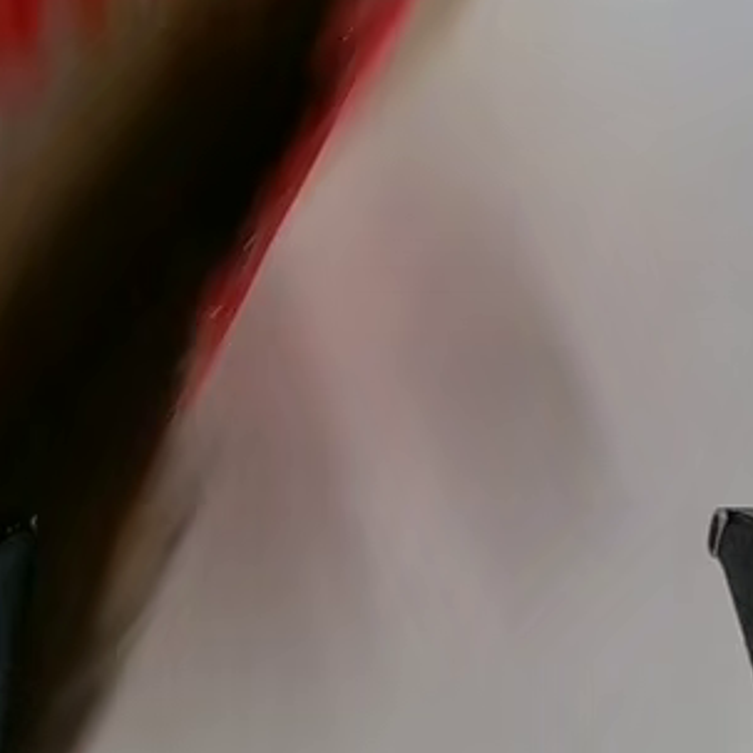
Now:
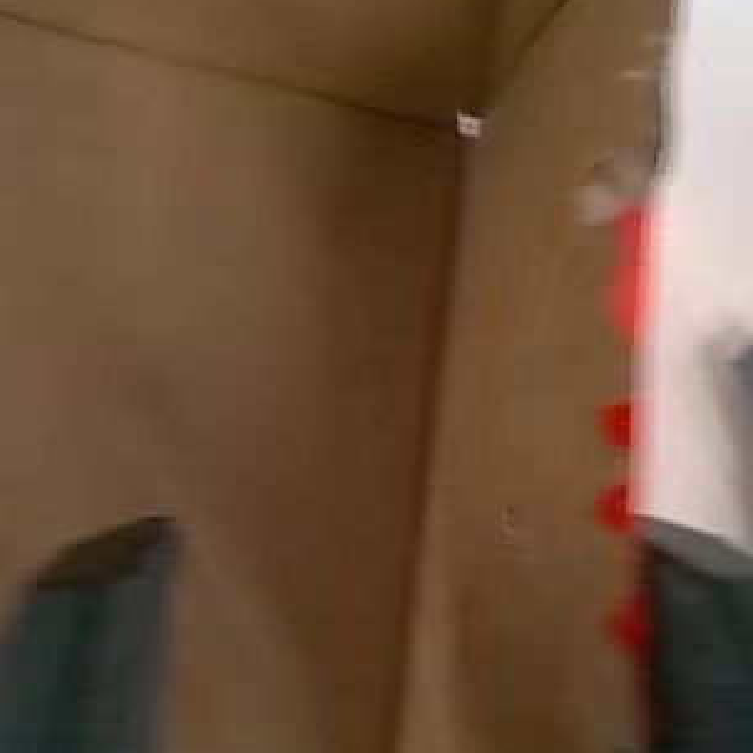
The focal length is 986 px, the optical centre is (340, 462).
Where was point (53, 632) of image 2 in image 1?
on the gripper
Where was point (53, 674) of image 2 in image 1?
on the gripper
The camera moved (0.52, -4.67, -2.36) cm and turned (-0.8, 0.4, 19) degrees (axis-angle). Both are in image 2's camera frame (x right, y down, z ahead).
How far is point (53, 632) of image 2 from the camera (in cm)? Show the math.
Match in image 1: it moves with the camera, so can't triangulate
Depth: about 7.3 cm
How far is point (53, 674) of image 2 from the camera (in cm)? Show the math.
Match in image 1: it moves with the camera, so can't triangulate
Depth: about 7.0 cm
